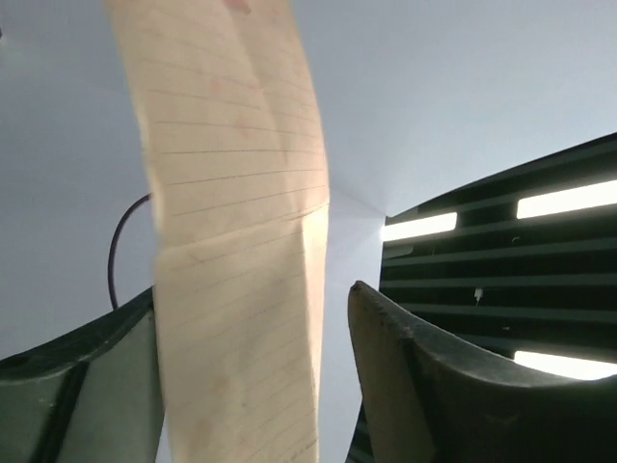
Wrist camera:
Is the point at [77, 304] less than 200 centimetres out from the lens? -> Yep.
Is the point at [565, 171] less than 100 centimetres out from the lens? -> Nope.
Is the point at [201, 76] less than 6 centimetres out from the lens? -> Nope.
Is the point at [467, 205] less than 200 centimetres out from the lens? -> Nope.
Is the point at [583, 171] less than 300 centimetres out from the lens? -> Yep.
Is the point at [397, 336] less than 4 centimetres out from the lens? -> Nope.
